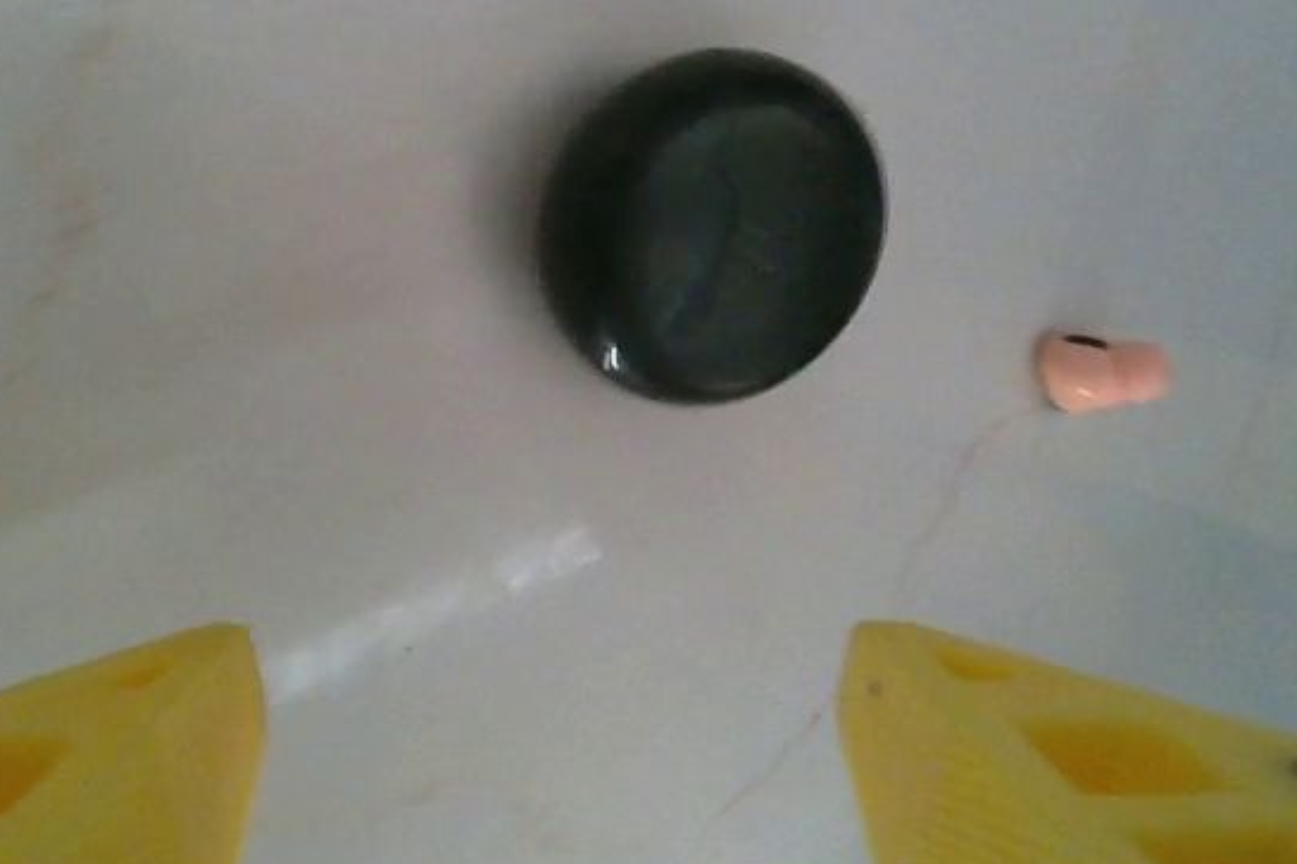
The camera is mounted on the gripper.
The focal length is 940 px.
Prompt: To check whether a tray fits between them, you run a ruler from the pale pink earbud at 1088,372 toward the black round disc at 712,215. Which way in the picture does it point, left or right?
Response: left

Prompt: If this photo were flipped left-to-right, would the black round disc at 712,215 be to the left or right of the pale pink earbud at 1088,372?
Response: right

